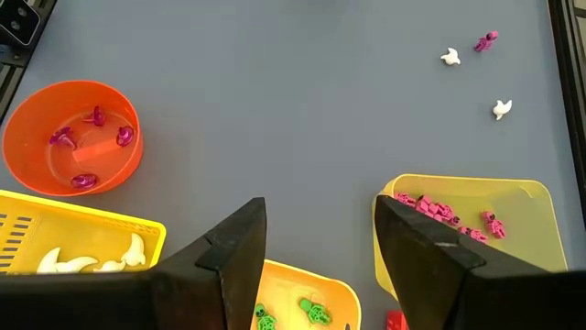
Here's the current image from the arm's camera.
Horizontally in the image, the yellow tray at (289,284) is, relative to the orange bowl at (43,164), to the right.
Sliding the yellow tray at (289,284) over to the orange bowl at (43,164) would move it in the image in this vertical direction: up.
